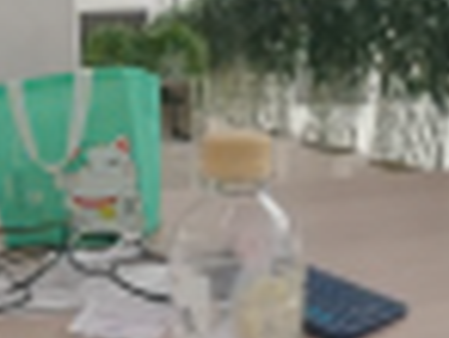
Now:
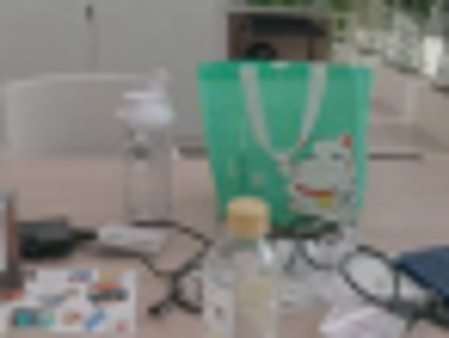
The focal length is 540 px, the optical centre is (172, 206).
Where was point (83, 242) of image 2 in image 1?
out of view
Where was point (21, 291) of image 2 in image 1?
out of view
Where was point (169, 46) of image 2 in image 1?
hidden
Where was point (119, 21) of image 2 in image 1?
out of view
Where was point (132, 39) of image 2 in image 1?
out of view
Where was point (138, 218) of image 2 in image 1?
out of view
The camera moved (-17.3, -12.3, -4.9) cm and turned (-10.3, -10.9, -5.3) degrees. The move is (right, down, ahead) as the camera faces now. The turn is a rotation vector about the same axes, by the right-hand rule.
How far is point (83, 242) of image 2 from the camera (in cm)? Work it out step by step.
Match in image 1: out of view, so can't triangulate
Depth ≈ 80.7 cm
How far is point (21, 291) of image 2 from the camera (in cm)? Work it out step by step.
Match in image 1: out of view, so can't triangulate
Depth ≈ 68.7 cm
